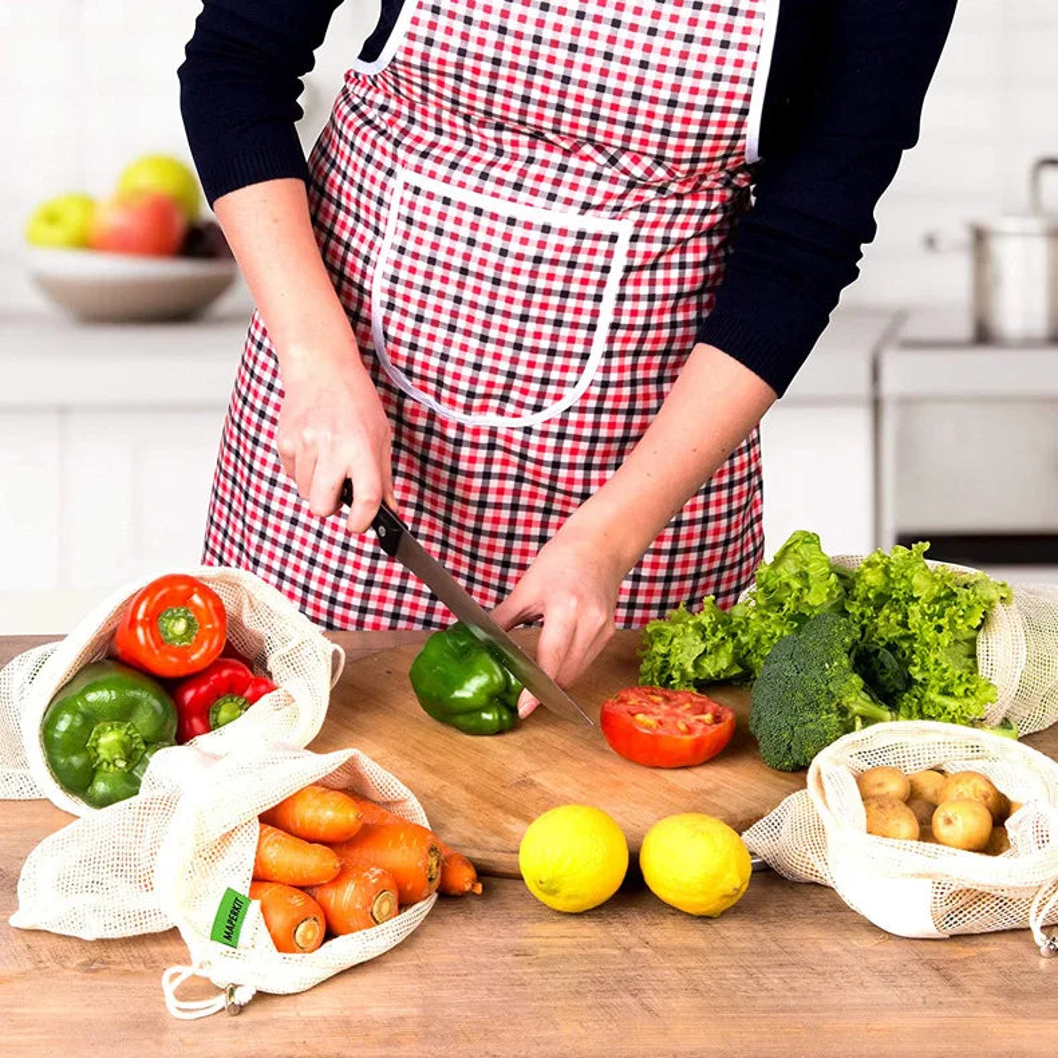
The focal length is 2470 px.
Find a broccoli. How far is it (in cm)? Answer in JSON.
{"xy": [810, 694], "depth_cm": 161.3}
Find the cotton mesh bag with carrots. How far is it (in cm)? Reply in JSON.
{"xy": [248, 869], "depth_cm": 141.2}
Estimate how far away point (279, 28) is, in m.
1.888
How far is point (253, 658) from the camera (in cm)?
173.4
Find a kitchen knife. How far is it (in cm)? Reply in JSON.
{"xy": [468, 610], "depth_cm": 170.9}
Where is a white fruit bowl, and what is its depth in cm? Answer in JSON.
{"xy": [129, 284], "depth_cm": 297.5}
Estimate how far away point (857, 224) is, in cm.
186.3
